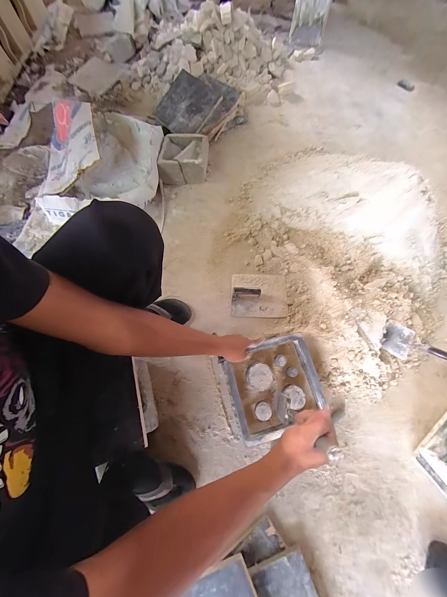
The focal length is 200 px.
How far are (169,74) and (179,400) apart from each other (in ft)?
4.894

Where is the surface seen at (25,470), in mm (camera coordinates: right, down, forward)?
(-228, 197, 234)

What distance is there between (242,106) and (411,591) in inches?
73.11

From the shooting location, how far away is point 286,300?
2.426ft

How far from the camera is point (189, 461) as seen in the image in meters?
0.586

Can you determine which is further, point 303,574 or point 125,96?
point 125,96

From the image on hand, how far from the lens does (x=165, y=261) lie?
0.801m

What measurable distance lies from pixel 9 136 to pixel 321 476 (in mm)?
1854

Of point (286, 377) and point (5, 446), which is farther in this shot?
point (286, 377)

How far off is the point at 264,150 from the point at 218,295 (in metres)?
0.790

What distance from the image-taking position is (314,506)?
1.839ft

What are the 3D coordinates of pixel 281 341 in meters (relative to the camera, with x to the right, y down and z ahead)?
(0.169, 0.124, 0.589)

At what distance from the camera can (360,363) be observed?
2.086ft

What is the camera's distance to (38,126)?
998 millimetres

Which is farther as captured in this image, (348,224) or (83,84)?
(83,84)

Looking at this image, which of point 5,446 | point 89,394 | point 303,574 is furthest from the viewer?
point 303,574

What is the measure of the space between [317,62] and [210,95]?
78.9cm

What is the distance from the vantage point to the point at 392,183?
2.020 feet

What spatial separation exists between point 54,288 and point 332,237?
2.692 feet

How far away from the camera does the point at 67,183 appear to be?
29.77 inches

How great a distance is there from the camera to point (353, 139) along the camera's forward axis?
1059mm

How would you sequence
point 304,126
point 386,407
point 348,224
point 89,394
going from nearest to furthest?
point 89,394, point 386,407, point 348,224, point 304,126

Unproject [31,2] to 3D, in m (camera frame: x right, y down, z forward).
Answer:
(-1.119, -1.723, 1.180)
